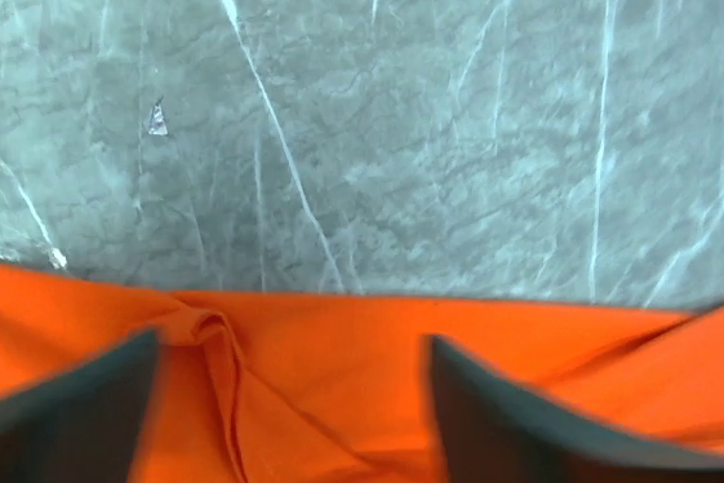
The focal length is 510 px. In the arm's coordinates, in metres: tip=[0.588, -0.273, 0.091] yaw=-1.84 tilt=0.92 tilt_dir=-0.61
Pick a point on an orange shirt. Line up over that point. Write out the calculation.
Orange shirt: pixel (327, 397)
Spot straight below the gripper: (238, 321)
Error right in the image ≈ 0.040 m
Error up in the image ≈ -0.035 m
Image right, in the arm's axes = (cos(yaw), sin(yaw)) = (cos(-1.84), sin(-1.84)) = (-0.266, -0.964)
Image up, in the arm's axes = (-sin(yaw), cos(yaw)) = (0.964, -0.266)
Move = error right · image right + error up · image up = 0.040 · (-0.266, -0.964) + (-0.035) · (0.964, -0.266) = (-0.044, -0.029) m
Goal = tip + move = (0.588, -0.273) + (-0.044, -0.029) = (0.544, -0.302) m
Distance to move = √((-0.044)² + (-0.029)²) = 0.053 m
Lined up to begin with (within 0.02 m)? 0.053 ≥ 0.02, so no
